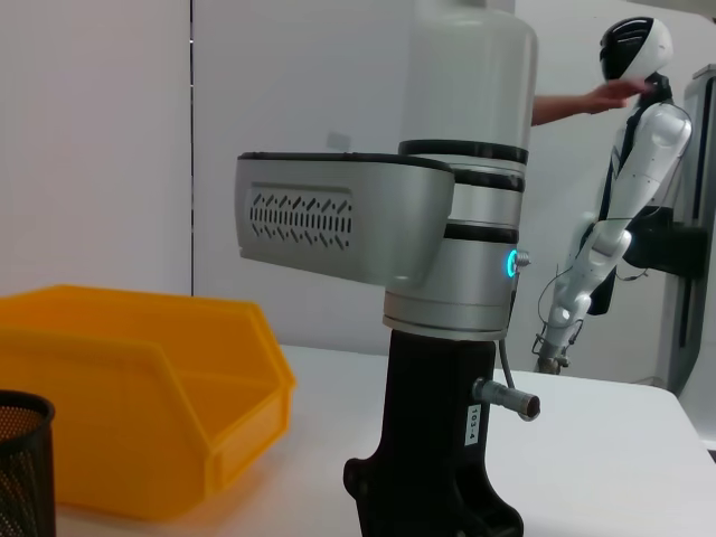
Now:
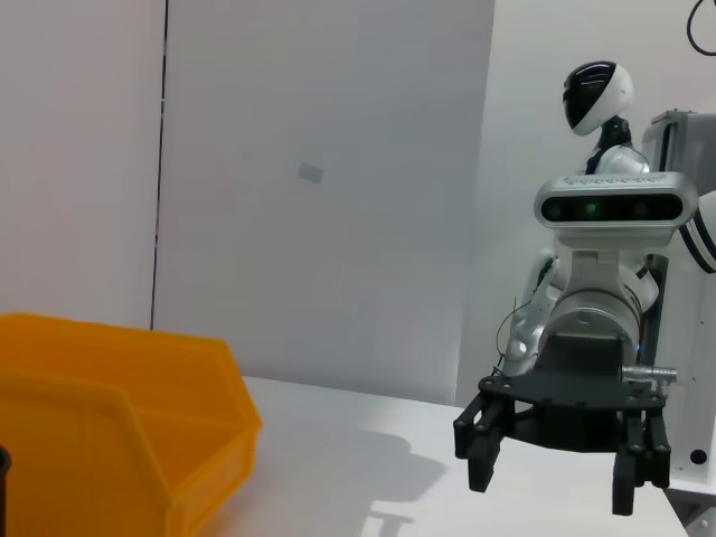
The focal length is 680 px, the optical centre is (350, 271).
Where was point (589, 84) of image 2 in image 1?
[626, 41]
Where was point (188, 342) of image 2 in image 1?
[222, 306]
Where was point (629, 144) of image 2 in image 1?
[670, 101]
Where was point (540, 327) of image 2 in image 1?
[584, 293]
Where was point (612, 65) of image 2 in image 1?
[650, 20]
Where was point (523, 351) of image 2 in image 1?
[566, 318]
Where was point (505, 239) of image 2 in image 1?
[545, 206]
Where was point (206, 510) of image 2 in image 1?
[244, 461]
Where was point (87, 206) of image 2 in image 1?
[124, 184]
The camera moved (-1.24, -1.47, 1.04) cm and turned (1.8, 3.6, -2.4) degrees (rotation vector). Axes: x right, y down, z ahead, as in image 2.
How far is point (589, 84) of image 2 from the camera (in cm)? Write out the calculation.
Match in image 1: (626, 41)
Lens distortion: small
Without the rotation = (626, 41) rotated by (-1.8, -3.6, 2.4) degrees = (584, 80)
Disparity in x = 584 - 589 = -5 px, too small to triangulate
Depth ≈ 194.8 cm
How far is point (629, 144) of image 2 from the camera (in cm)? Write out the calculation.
Match in image 1: (670, 101)
Lens distortion: small
Without the rotation = (670, 101) rotated by (-1.8, -3.6, 2.4) degrees = (623, 140)
Disparity in x = 623 - 629 = -6 px, too small to triangulate
Depth ≈ 197.5 cm
